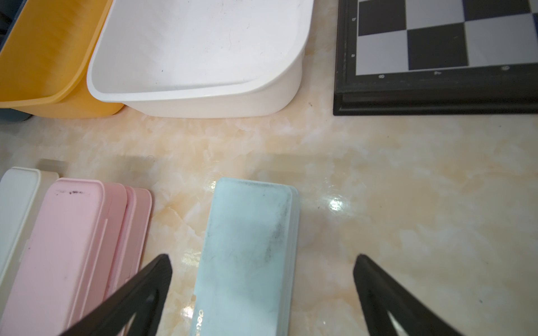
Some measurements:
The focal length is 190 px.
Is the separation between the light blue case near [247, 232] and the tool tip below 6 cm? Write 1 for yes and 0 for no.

1

